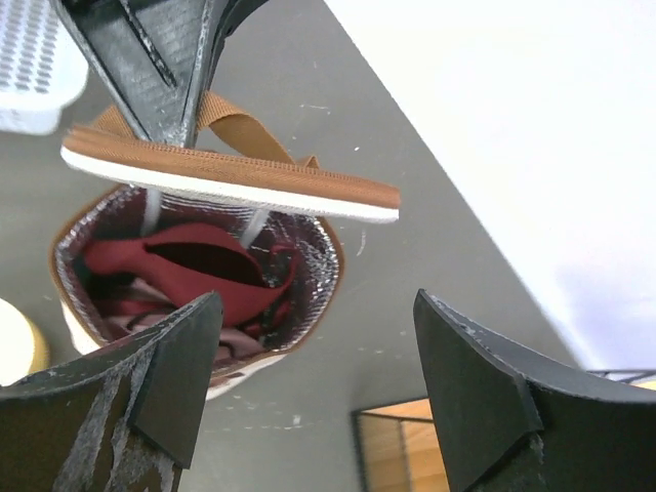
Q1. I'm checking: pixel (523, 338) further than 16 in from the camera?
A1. Yep

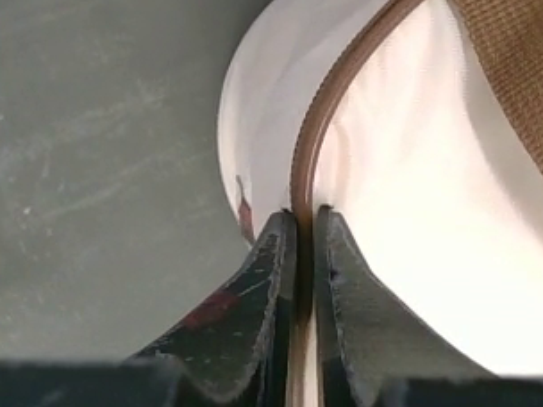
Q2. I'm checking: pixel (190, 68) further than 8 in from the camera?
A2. Yep

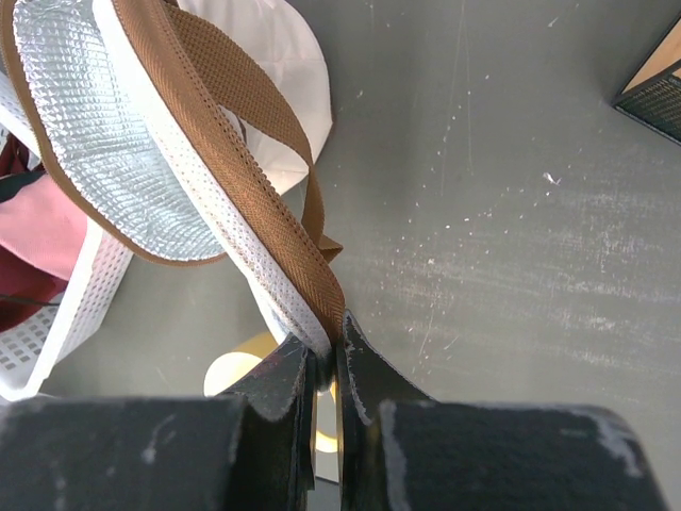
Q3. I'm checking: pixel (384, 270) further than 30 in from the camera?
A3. Nope

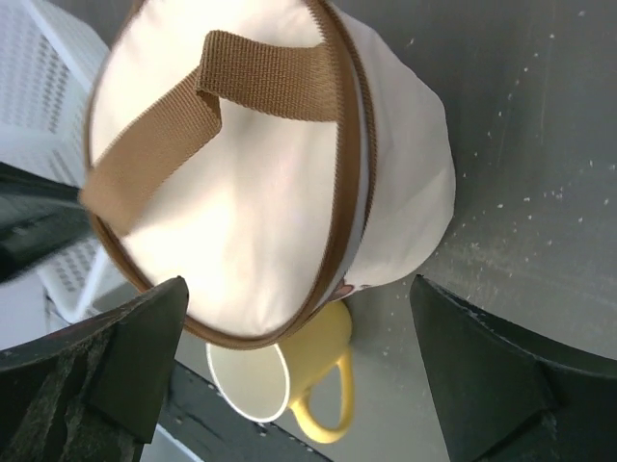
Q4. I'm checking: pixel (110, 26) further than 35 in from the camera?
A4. Nope

